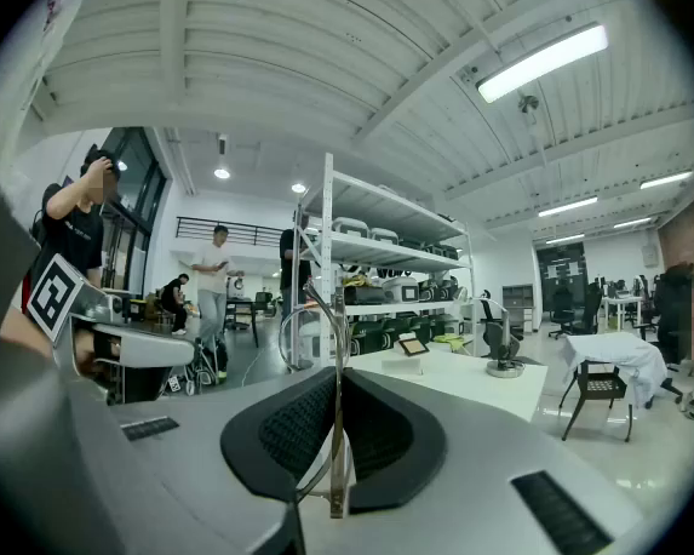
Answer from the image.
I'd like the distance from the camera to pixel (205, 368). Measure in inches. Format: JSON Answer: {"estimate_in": 47.0}
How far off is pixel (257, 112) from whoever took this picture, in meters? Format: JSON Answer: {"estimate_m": 1.343}
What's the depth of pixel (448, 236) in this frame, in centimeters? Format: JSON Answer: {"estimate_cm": 224.3}
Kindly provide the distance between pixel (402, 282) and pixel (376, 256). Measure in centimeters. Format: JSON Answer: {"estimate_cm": 34.4}
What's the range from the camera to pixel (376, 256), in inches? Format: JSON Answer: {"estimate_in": 63.8}
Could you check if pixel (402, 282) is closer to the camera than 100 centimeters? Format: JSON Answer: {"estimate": false}
